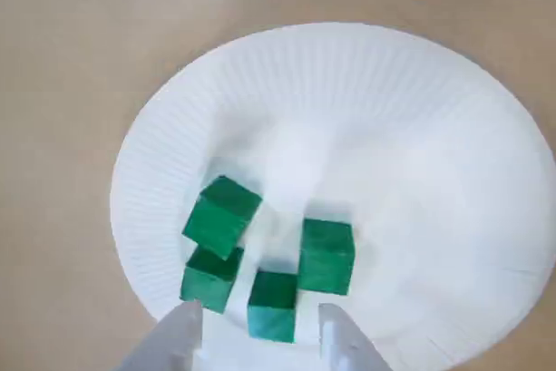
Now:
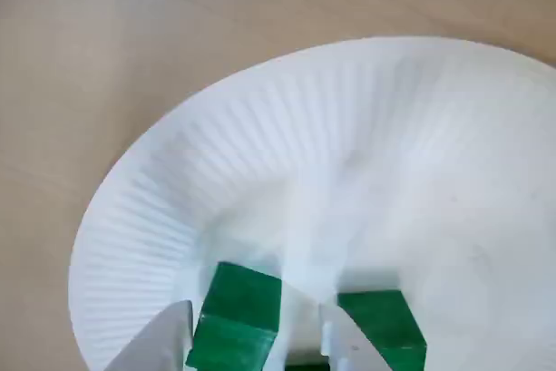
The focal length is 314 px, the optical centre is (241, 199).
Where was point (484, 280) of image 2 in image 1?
[418, 241]
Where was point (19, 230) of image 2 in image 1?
[82, 135]
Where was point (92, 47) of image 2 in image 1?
[156, 10]
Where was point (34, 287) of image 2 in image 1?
[84, 180]
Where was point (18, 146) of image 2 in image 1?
[93, 72]
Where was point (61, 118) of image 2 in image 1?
[125, 57]
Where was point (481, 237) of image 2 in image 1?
[418, 204]
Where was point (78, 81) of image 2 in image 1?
[142, 32]
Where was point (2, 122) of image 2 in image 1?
[85, 53]
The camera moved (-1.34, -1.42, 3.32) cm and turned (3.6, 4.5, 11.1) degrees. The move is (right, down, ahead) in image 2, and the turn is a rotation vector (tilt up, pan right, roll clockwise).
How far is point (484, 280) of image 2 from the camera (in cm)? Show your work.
Match in image 1: (418, 241)
Lens distortion: small
Without the rotation = (418, 241) rotated by (-3.6, -4.5, -11.1) degrees = (394, 228)
Disparity in x = 394 − 484 = -90 px
Pixels from centre = 394 − 241 = 153 px
Depth = (focal length × move right − pixels from centre × move ahead) / disparity = (314 × (-1.34) − 153 × 3.32) / (-90) = (-420.76 − 507.96) / (-90) = -928.72 / (-90) = 10.3 cm
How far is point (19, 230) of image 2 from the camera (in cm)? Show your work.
Match in image 1: (82, 135)
Lens distortion: small
Without the rotation = (82, 135) rotated by (-3.6, -4.5, -11.1) degrees = (43, 188)
Disparity in y = 188 − 230 = -42 px
Pixels from centre = 188 − 199 = -11 px
Depth = (focal length × move down − pixels from centre × move ahead) / disparity = (314 × (-1.42) − (-11) × 3.32) / (-42) = (-445.88 − (-36.52)) / (-42) = -409.36 / (-42) = 9.7 cm
